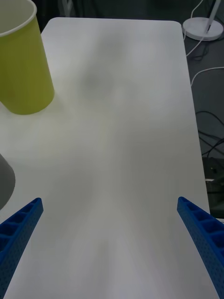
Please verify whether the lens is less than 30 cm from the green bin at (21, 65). No.
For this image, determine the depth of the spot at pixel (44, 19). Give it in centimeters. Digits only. 132.9
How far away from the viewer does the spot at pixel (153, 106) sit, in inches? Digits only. 21.6
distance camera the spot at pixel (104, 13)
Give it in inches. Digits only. 101.5
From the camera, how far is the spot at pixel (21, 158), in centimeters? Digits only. 46.4
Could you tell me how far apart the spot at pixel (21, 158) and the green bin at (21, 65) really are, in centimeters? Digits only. 22.1
